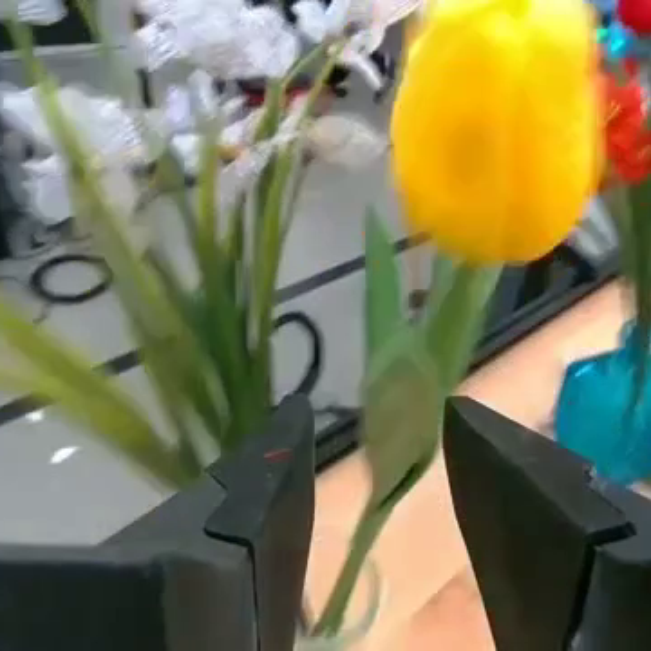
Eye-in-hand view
On which side of the blue vase, left or right as the camera sees it, should a brace go so it doesn't tip when the gripper pulls it sideways? Answer: left
To group a napkin with the blue vase, which side of the photo, left or right, should it be placed on? Answer: right
